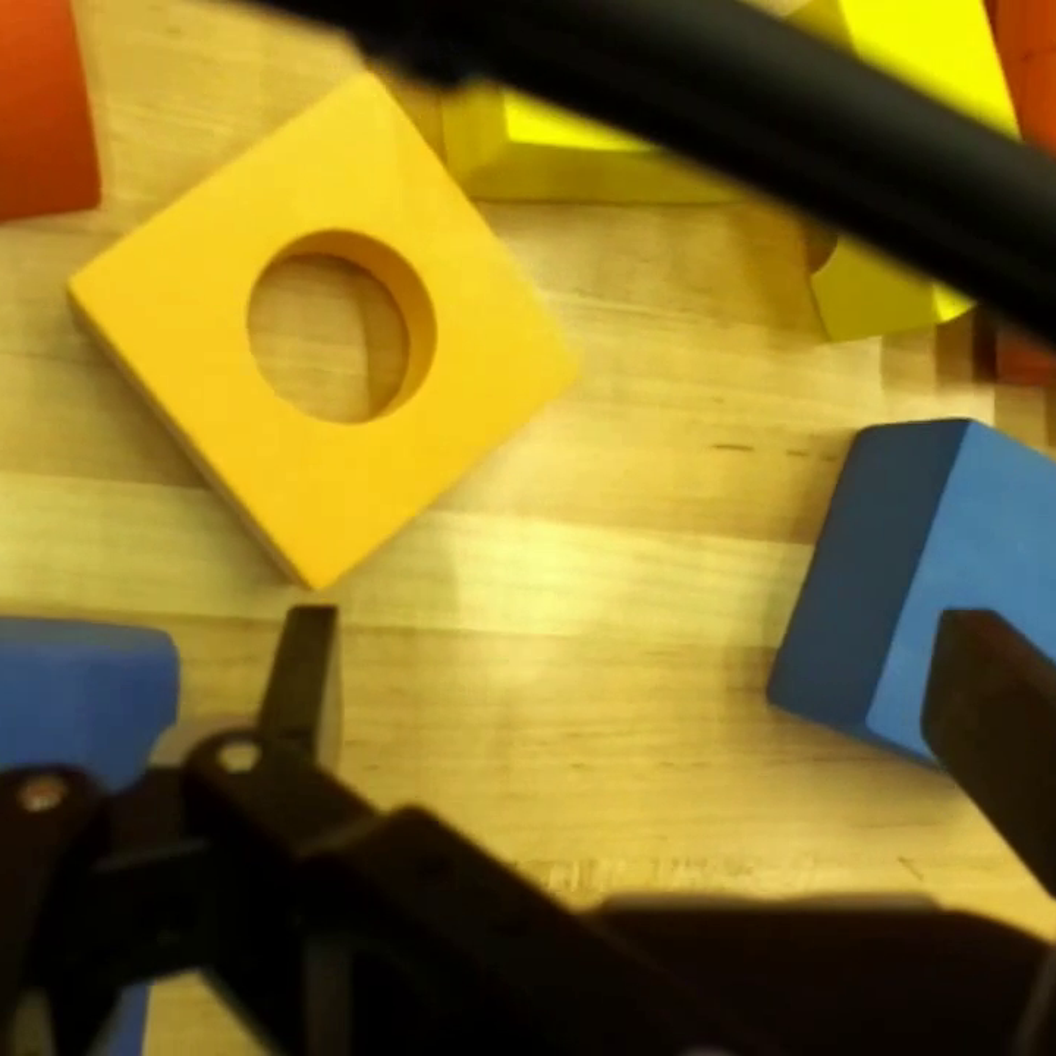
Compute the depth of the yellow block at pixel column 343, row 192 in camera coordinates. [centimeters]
The yellow block at pixel column 343, row 192 sits about 21.4cm away.

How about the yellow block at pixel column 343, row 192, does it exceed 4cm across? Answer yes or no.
yes

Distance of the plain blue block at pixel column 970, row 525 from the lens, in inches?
Estimated at 9.7in.

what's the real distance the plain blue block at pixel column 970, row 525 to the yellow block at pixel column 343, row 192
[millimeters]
approx 158mm

